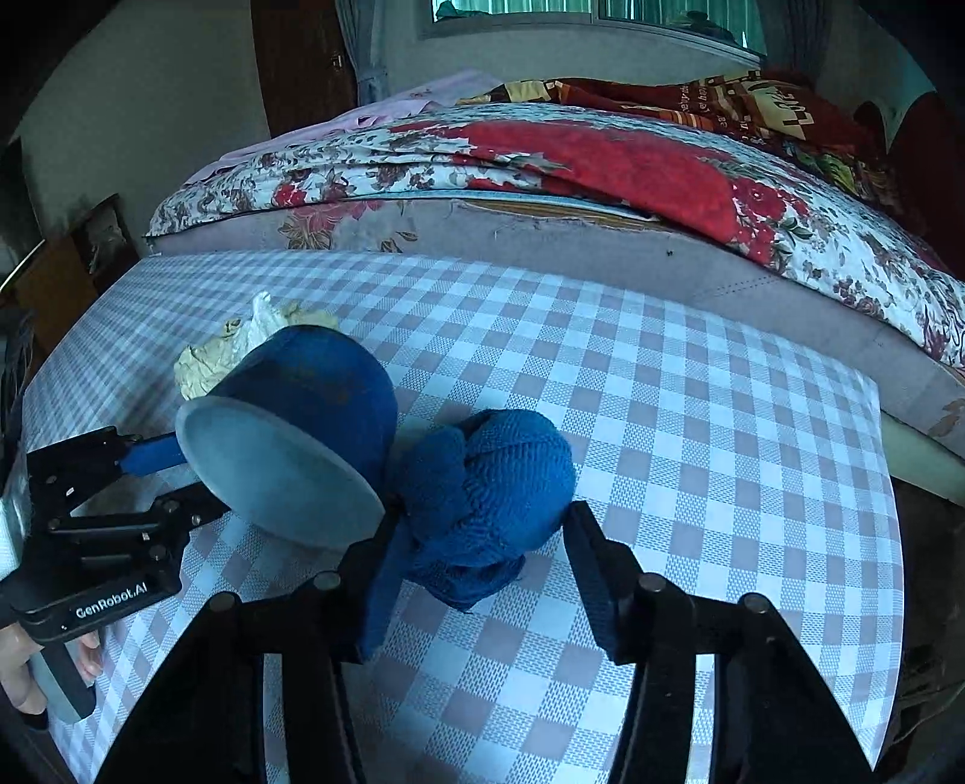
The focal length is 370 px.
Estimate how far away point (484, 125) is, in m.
0.303
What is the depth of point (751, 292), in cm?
23.4
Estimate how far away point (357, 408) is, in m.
0.118
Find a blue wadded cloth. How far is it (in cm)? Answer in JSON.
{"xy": [487, 488], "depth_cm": 10.1}
